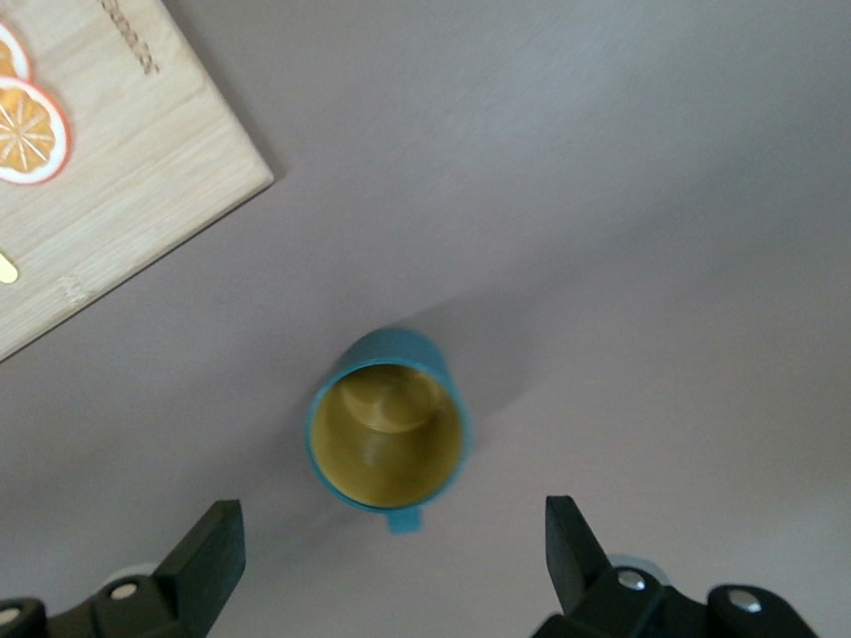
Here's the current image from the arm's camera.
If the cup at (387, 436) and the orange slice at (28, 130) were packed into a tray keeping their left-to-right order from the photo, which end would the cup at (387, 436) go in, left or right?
Right.
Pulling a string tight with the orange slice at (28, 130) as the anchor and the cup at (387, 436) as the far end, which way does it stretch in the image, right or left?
Right.
